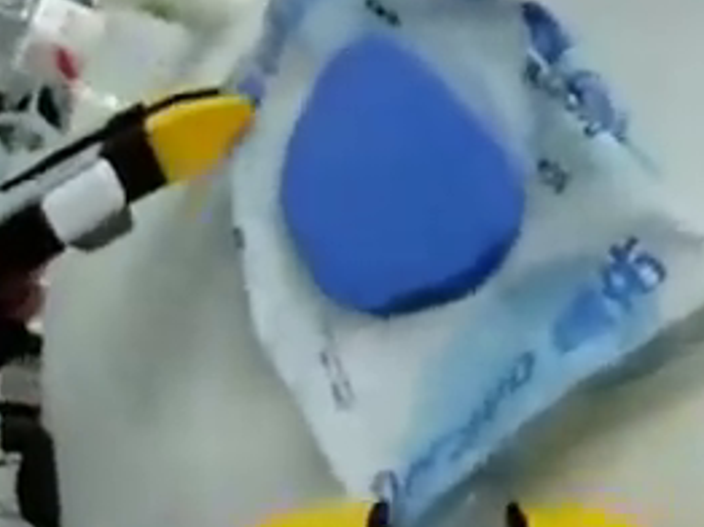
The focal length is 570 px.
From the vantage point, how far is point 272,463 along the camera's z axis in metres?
0.19

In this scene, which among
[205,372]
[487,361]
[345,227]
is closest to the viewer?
[487,361]

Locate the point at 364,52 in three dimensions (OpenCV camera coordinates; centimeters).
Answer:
(0.3, -7.1, 18.4)

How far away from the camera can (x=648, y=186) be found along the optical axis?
101 millimetres

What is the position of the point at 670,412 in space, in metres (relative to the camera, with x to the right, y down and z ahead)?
(0.063, 0.031, 0.099)

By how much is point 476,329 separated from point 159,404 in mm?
199

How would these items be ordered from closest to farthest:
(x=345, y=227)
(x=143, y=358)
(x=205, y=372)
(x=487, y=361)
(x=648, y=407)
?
1. (x=648, y=407)
2. (x=487, y=361)
3. (x=345, y=227)
4. (x=205, y=372)
5. (x=143, y=358)

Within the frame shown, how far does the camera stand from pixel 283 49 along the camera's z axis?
21.6 centimetres

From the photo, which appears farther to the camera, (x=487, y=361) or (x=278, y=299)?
(x=278, y=299)

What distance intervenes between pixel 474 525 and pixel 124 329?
26.3 centimetres

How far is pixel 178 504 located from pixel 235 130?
17.0cm

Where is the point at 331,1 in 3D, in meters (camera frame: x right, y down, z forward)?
(-0.010, -0.096, 0.195)

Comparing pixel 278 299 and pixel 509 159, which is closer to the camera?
pixel 509 159

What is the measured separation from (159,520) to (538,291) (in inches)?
9.12

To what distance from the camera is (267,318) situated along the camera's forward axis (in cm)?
18.7

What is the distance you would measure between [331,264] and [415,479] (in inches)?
2.76

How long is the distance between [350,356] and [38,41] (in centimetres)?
31.4

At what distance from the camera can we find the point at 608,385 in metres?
0.11

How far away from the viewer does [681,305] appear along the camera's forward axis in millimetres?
87

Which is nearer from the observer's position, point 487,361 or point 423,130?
point 487,361

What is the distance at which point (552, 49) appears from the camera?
0.424ft

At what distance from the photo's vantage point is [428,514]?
0.392 feet

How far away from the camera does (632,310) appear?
0.312 feet
